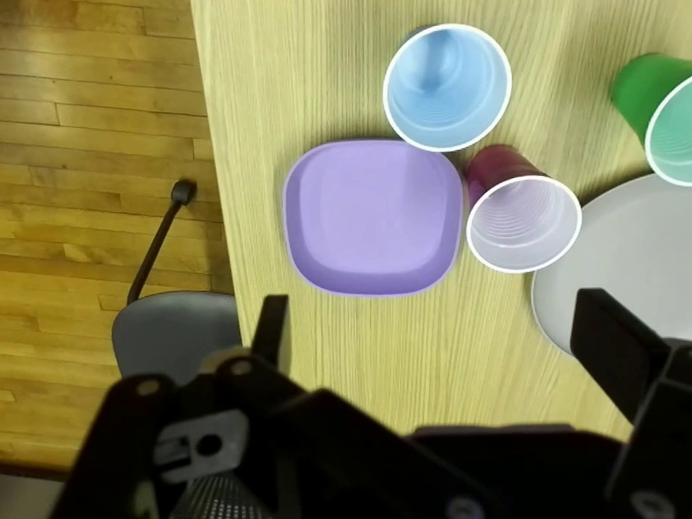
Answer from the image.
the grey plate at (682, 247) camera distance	55.8 cm.
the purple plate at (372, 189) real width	19.1 cm.
